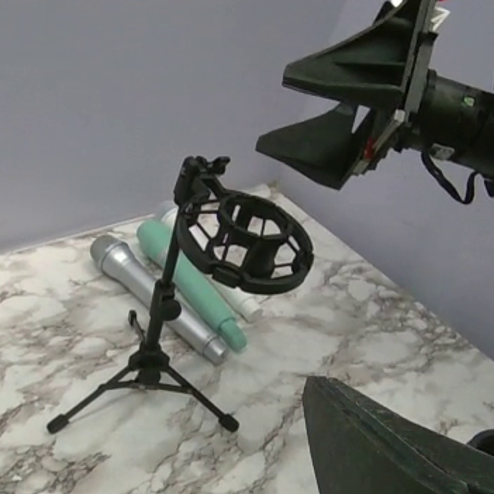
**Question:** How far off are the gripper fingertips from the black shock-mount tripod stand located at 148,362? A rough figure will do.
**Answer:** 0.41 metres

